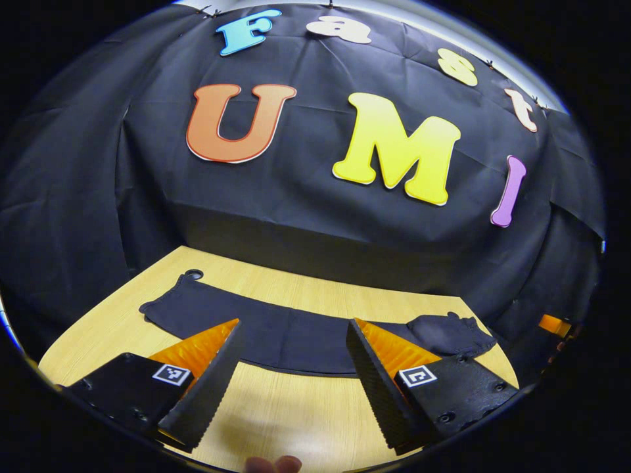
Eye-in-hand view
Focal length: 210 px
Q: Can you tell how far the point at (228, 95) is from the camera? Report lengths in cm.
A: Around 43.3 cm
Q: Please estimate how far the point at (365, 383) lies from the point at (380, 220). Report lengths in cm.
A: Around 49.6 cm
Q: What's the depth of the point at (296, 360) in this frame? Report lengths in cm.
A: Around 31.6 cm
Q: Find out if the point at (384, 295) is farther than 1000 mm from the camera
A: No
